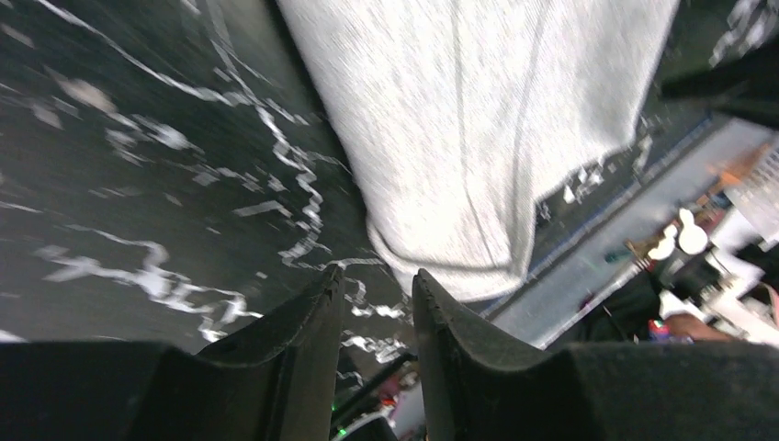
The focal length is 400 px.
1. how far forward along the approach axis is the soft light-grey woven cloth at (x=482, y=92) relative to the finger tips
6.4 cm.
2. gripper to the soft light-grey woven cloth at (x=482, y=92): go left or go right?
Right.
